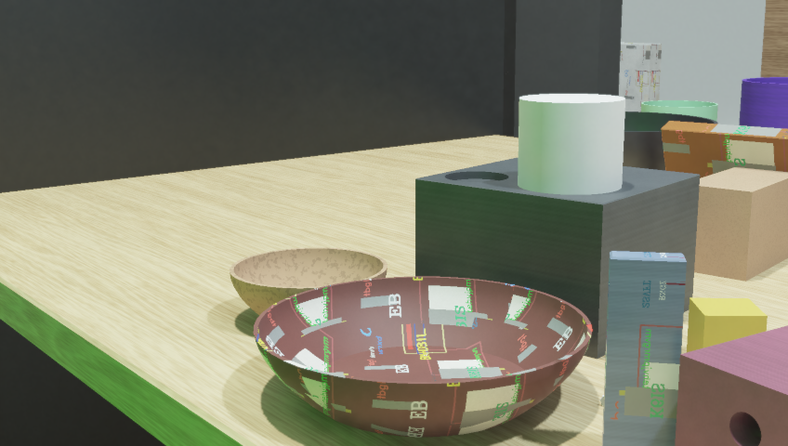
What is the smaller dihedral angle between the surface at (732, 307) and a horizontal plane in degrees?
0°.
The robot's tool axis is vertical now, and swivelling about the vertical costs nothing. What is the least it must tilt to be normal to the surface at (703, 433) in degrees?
90°.
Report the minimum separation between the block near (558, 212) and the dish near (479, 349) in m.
0.011m.
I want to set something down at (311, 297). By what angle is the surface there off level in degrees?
75°.
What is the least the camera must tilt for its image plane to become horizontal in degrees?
78°.
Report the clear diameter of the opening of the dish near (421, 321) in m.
0.141m.
